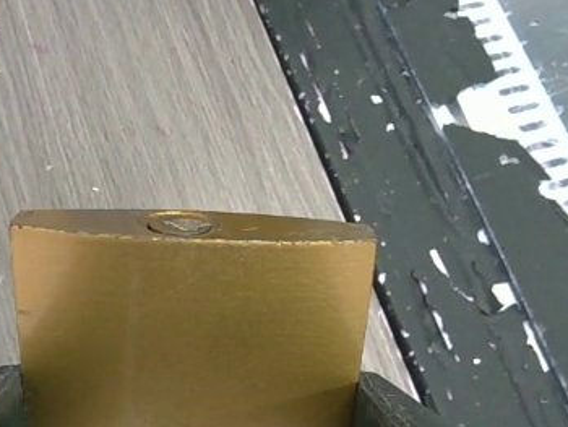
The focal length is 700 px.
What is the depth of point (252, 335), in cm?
12.8
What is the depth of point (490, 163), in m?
0.342
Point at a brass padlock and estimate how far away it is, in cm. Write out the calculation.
Pixel: (193, 310)
Edge pixels: (20, 337), (362, 347)
Apparent size = sqrt((362 - 20)^2 + (347 - 337)^2) = 342 px
Physical size: about 6.4 cm
Depth = focal length * physical size / apparent size = 700 * 6.4 / 342 = 13.1 cm
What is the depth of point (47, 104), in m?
0.330
